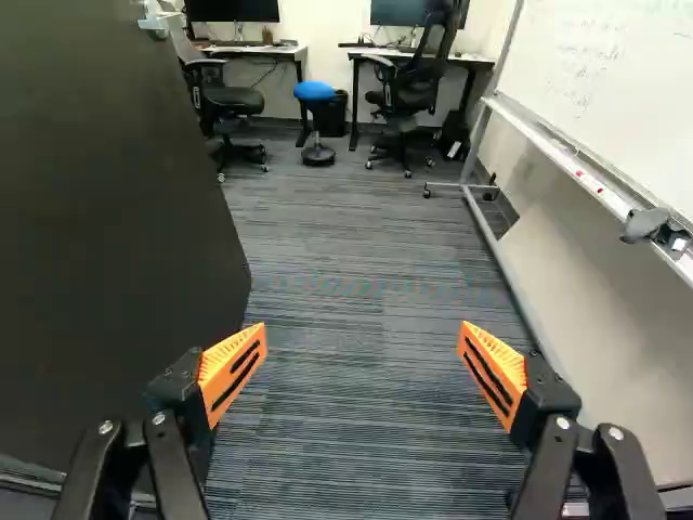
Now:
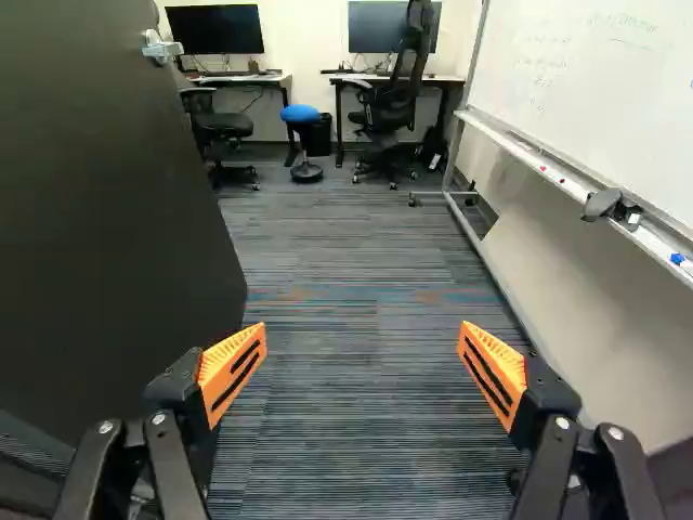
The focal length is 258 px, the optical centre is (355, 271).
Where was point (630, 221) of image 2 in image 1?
[674, 247]
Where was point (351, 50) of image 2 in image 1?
[372, 22]
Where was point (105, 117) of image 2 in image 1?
[90, 105]
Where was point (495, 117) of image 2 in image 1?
[527, 108]
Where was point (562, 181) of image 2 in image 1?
[600, 191]
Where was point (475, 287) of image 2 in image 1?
[487, 291]
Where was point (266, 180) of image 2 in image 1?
[276, 161]
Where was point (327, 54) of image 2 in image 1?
[346, 26]
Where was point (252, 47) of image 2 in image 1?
[267, 14]
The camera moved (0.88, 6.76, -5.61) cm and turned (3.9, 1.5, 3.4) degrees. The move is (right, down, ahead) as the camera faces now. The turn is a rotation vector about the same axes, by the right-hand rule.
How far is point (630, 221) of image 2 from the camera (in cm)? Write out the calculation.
Same point in image 1: (674, 247)
Lens distortion: too large to triangulate
Depth ≈ 64.2 cm
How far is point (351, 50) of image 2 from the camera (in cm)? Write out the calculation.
Same point in image 1: (372, 22)
Lens distortion: small
Without the rotation = (372, 22) rotated by (-3.9, -1.5, -3.4) degrees = (351, 54)
Disparity in y = 54 − 50 = 4 px, too small to triangulate
Depth ≈ 235.1 cm
